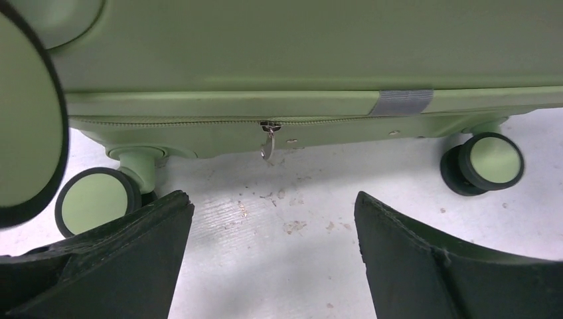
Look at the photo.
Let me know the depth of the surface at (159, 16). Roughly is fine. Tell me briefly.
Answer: 10 cm from the camera.
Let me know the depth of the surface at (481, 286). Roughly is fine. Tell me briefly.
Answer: 5 cm from the camera.
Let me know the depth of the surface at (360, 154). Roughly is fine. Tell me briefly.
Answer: 30 cm from the camera.
